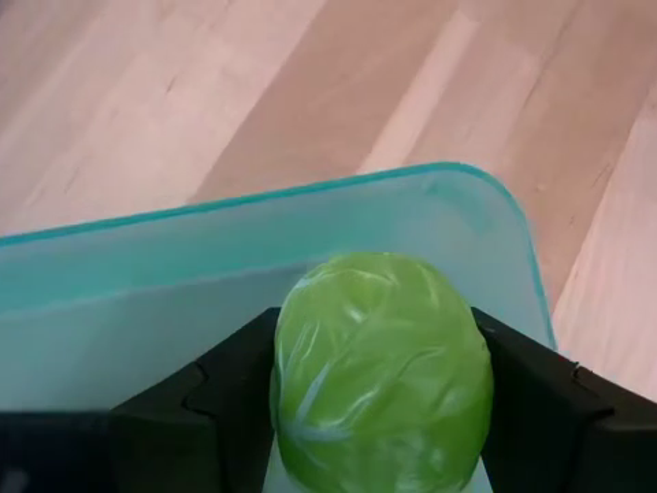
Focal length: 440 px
Judge whether the spot at <244, 412> lies more than 5 inches away from the camera.
no
Judge whether the spot at <314, 432> lies more than 1.3 inches away from the camera.
yes
Judge whether the spot at <37, 195> lies more than 4 inches away from the camera.
yes
Judge whether the spot at <267, 125> lies more than 8.3 inches away from the camera.
no
Judge whether the spot at <290, 78> lies more than 4 inches away from the camera.
yes
Judge whether the spot at <470, 133> lies more than 3 inches away from the camera.
yes
For this image, determine the depth of the spot at <195, 384>. Measure in inches. Number only.
2.6
Calculate the distance from the spot at <244, 412> to the spot at <314, 432>. Measure in inches. Number only.
0.4
